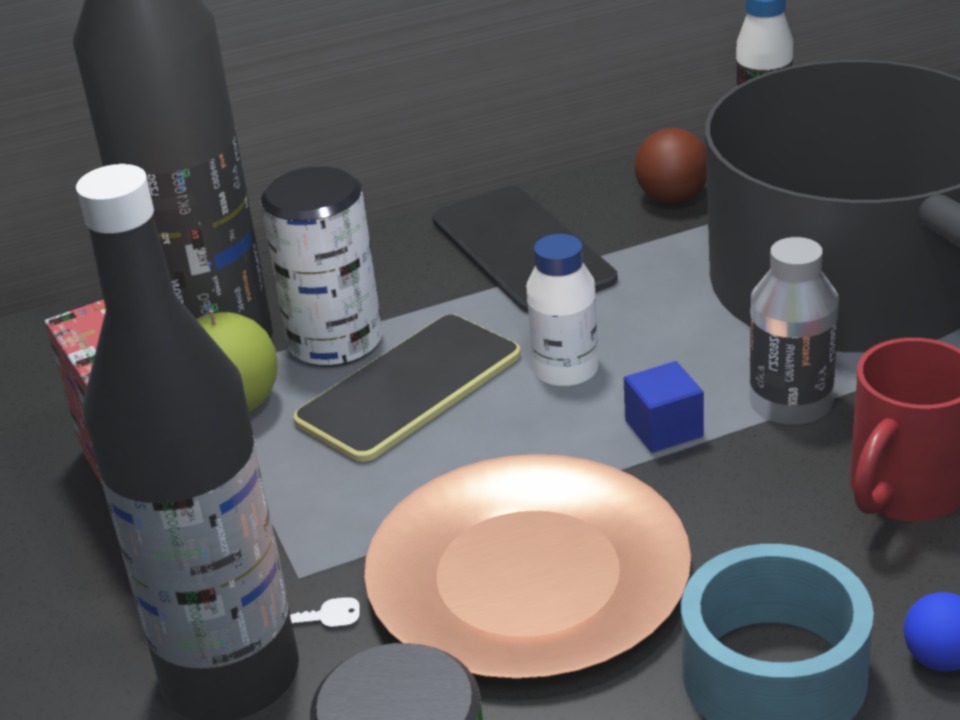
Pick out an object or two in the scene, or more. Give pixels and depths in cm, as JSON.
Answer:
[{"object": "ball", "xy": [935, 631], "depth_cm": 81.9}, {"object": "cube", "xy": [664, 406], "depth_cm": 98.5}]

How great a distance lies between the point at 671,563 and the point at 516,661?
110mm

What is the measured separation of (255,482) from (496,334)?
1.115 feet

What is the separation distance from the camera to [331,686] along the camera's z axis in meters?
0.820

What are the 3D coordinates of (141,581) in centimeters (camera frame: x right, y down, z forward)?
(-16.7, 10.9, 80.7)

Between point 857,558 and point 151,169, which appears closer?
point 857,558

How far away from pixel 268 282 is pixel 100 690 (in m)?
0.402

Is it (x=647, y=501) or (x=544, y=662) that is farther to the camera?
(x=647, y=501)

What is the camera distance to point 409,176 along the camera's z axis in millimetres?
1563

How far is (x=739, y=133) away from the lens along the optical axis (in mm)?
1159

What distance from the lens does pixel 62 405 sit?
3.596ft

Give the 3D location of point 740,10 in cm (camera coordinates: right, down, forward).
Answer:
(25.4, -34.1, 159.8)

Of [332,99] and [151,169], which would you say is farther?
[332,99]

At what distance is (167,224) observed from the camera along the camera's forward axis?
3.420ft

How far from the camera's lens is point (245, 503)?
792 mm

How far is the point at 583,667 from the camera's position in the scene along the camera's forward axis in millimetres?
843

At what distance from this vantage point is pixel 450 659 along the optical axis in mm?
828

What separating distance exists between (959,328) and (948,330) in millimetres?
11
